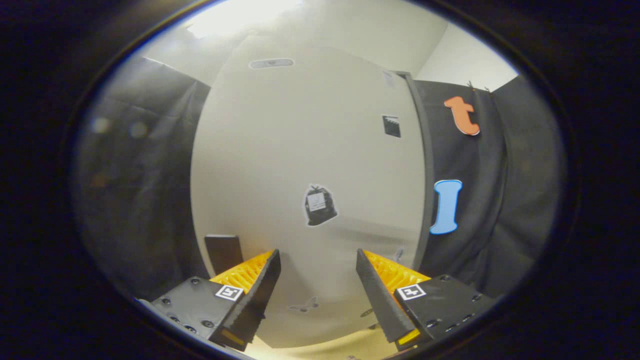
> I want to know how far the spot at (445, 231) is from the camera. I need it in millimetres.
628
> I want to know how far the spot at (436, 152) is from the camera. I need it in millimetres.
609
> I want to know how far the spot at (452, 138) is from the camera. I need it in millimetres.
566
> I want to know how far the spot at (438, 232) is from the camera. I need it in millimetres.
642
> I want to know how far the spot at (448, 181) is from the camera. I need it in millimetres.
603
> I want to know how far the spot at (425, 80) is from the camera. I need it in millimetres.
576
